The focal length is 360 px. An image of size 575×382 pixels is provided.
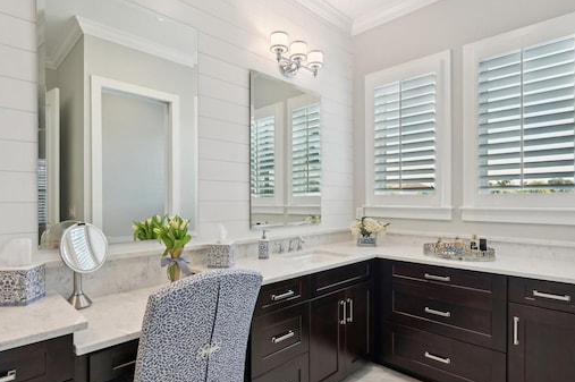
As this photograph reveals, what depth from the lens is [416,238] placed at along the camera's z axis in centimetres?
329

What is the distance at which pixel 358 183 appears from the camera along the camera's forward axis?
3687 millimetres

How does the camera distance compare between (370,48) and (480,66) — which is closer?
(480,66)

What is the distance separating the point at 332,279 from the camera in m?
2.44

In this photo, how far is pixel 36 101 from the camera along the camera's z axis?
1.59 metres

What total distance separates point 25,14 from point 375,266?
270 centimetres

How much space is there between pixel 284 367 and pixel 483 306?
133 centimetres

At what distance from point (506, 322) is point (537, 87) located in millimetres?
1636

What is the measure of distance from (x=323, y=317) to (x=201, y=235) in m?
0.97

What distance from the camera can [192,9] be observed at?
2.28 m

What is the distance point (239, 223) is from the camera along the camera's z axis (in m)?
2.55

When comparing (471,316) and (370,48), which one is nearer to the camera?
(471,316)

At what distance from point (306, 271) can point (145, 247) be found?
0.96 metres

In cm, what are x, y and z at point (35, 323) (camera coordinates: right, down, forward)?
(-86, 45, 117)

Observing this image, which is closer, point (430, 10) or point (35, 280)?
point (35, 280)

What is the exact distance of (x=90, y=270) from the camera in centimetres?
159

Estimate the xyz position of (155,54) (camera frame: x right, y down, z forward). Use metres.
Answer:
(-0.77, -0.80, 2.07)

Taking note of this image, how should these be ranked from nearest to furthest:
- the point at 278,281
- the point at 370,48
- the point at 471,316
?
the point at 278,281
the point at 471,316
the point at 370,48

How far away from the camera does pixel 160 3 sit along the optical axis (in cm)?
211

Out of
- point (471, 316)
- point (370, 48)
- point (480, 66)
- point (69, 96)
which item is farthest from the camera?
point (370, 48)

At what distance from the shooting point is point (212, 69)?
2.39 m

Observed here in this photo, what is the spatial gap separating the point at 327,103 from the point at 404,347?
216 cm

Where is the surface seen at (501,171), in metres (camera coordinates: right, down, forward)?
(1.61, -0.14, 2.82)
